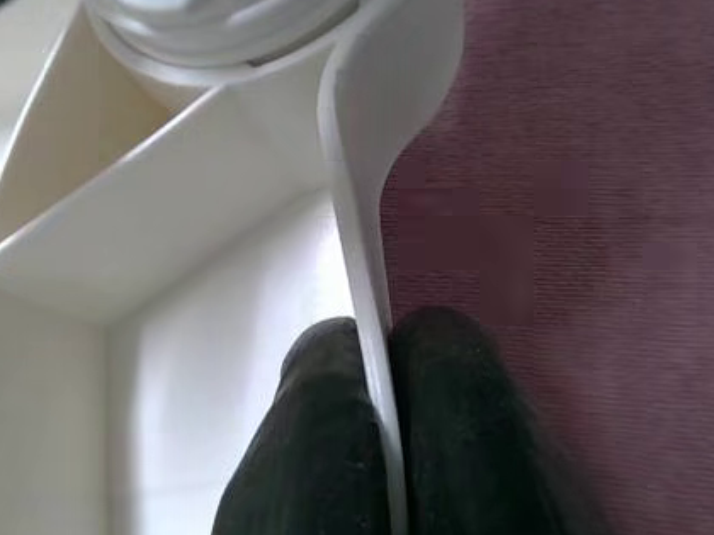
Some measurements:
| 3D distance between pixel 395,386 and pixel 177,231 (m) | 0.076 |
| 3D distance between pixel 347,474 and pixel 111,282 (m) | 0.094 |
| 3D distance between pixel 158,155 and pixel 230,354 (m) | 0.042 |
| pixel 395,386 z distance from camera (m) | 0.073 |
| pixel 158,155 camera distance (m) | 0.115 |
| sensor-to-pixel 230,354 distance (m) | 0.136 |
